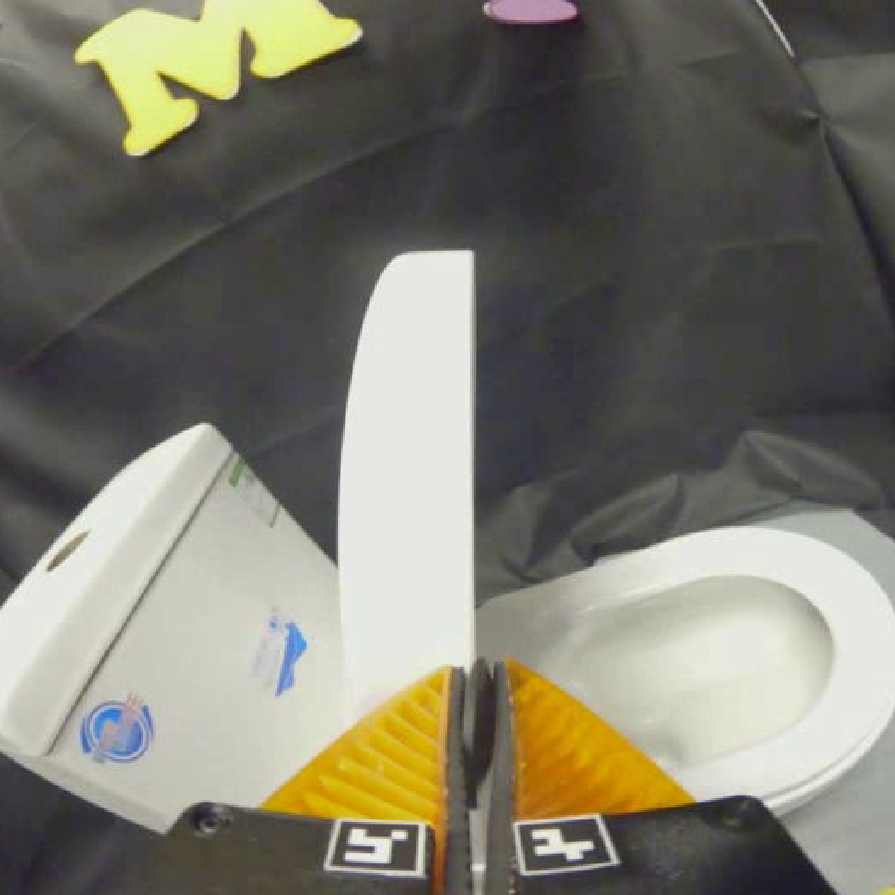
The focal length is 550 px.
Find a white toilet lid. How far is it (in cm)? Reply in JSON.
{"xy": [406, 464], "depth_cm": 15.0}
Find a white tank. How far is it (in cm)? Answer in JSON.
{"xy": [126, 636], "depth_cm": 25.9}
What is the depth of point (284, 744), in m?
0.331
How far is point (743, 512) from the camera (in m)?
1.063
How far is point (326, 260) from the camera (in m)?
0.785
